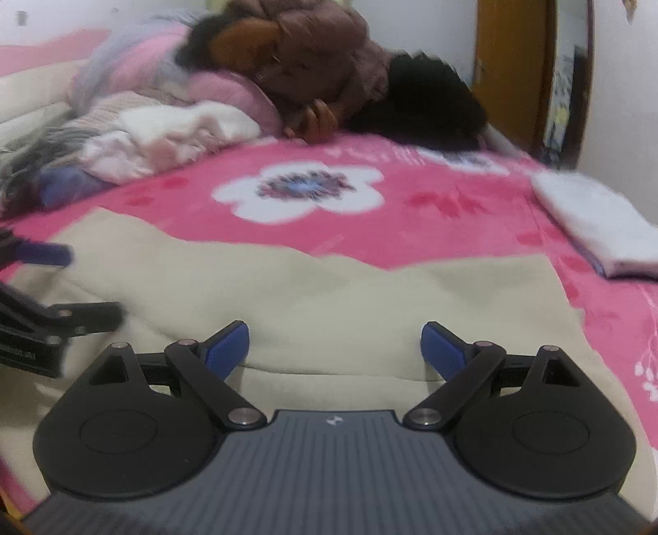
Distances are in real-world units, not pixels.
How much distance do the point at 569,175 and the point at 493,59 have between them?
1.935 metres

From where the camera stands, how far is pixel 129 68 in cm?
61.3

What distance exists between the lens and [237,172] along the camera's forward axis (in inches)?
19.91

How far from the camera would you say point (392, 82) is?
763mm

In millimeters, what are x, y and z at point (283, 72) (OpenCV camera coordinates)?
(-138, -489, 708)

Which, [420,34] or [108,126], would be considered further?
[420,34]

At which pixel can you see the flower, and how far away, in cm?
(300, 189), 43.6 cm

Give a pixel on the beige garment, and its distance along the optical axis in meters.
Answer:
[320,296], 0.180 meters

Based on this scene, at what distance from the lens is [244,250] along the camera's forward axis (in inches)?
7.81

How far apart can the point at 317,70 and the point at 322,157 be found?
0.332 m

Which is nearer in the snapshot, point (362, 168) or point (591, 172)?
point (362, 168)

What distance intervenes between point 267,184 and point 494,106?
222.1 centimetres

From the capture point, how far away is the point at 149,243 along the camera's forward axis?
210 mm

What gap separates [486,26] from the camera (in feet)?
5.040

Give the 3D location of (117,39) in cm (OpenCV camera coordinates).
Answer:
(-73.4, -73.0, 63.6)

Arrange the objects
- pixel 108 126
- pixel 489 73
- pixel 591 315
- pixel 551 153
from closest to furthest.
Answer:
1. pixel 591 315
2. pixel 108 126
3. pixel 489 73
4. pixel 551 153

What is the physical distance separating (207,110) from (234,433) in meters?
0.696

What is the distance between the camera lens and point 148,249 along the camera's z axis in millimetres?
203

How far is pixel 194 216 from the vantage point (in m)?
0.359
